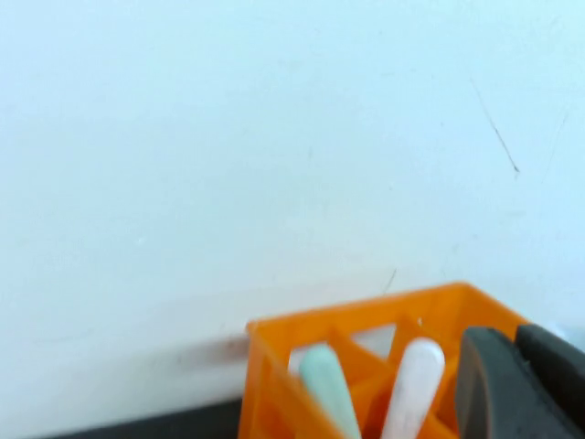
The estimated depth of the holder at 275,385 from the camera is 13 in.
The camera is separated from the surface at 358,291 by 19 in.
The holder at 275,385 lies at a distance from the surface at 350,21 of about 9 in.
